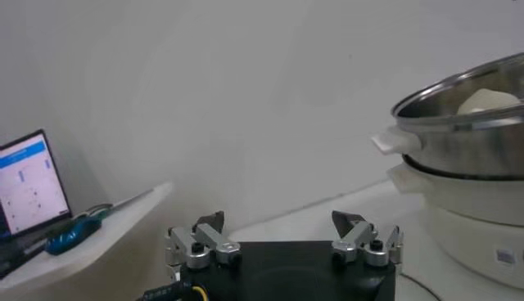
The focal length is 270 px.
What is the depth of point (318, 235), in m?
0.57
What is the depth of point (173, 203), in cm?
75.2
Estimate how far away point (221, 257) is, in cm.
15.7
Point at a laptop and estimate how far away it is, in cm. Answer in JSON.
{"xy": [35, 210], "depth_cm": 68.0}
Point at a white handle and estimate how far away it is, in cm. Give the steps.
Position in the image: (395, 141)
Endpoints: (373, 141), (418, 139)
Apparent size = √((418 − 373)² + (141 − 139)²) = 45 px
Actual size ≈ 6.2 cm
Depth = focal length × actual size ÷ apparent size = 270 × 6.2 ÷ 45 = 37.2 cm
